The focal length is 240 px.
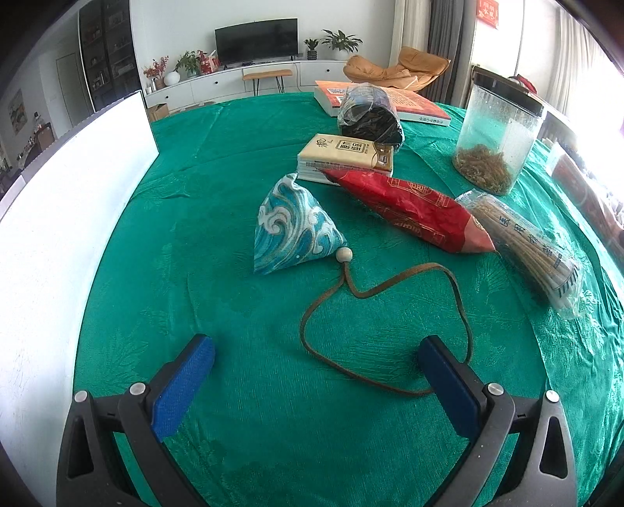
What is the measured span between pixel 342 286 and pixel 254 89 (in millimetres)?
2695

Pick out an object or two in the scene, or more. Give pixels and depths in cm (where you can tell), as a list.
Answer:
- red snack bag [410, 208]: 13.8 cm
- red wall sign [488, 12]
- clear noodle packet [526, 243]
- beige tissue pack [345, 157]: 16.5 cm
- orange book [405, 101]: 29.9 cm

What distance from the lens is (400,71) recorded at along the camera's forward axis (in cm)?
120.2

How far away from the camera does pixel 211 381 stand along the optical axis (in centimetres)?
9.8

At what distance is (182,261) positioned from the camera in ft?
0.46

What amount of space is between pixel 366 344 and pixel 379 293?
1.19 inches

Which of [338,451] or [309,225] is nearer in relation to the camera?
[338,451]

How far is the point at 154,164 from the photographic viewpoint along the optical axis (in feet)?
0.74

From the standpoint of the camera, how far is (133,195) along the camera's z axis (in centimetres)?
19.0

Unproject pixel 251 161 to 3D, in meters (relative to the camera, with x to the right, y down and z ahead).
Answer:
(-0.062, -0.102, 0.210)

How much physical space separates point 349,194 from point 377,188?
0.133 feet

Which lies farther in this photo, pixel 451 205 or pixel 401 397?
pixel 451 205

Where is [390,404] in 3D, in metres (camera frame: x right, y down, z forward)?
(0.034, 0.063, 0.093)

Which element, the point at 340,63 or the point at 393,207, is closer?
the point at 393,207

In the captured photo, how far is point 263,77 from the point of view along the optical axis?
5.700 ft

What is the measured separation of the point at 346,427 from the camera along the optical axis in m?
0.09

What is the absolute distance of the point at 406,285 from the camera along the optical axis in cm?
13.1

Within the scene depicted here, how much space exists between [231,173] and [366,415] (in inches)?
8.33
